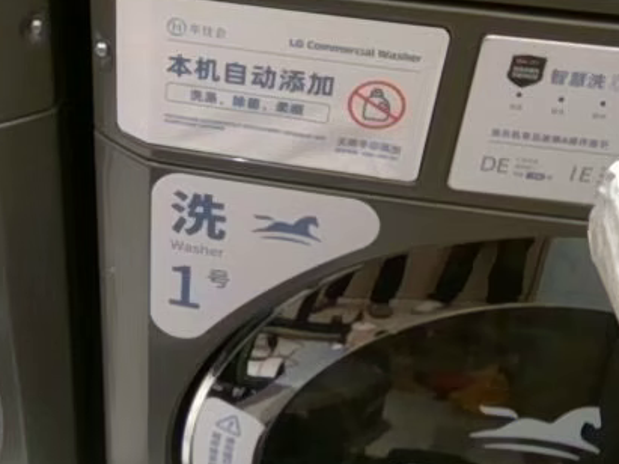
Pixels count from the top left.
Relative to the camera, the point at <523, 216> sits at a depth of 63.4 cm.
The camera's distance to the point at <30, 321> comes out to 77.5 cm.
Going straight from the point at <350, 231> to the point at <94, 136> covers 18.2 cm.
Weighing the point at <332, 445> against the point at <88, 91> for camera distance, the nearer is the point at <88, 91>.
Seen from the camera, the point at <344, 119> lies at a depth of 59.8 cm.
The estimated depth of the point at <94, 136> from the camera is 65.2 cm.
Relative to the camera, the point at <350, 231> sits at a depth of 65.2 cm.
